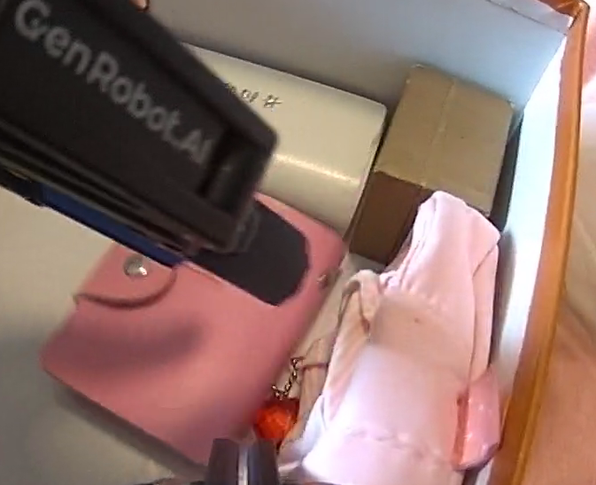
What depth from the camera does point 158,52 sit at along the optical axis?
0.073 metres

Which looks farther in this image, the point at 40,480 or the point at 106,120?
the point at 40,480

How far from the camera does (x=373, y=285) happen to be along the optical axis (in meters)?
0.178

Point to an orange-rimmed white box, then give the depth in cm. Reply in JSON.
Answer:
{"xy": [567, 198], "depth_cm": 15.6}

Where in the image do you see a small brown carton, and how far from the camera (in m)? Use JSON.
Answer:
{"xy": [443, 144], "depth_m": 0.231}

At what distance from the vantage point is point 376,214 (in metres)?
0.242

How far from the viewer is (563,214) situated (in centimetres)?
15.3

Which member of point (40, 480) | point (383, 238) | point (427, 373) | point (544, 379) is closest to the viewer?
point (544, 379)

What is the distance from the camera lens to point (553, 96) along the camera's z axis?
0.202 m

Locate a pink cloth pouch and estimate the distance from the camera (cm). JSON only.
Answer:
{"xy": [415, 374], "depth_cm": 15.8}

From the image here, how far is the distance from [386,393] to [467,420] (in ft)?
0.068

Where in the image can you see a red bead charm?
[275, 421]

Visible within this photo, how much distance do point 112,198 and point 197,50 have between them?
0.211m

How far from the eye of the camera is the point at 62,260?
25.7 cm

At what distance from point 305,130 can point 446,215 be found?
0.285 ft

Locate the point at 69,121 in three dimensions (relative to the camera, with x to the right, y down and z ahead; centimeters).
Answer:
(-2.5, -1.3, 6.8)

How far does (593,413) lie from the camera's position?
209 mm

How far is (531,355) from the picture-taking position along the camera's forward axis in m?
0.140

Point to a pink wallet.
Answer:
[168,356]

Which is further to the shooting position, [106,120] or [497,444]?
[497,444]

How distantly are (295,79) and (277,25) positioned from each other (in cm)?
2.5

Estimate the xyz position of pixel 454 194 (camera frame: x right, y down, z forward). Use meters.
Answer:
(0.053, -0.017, 0.220)
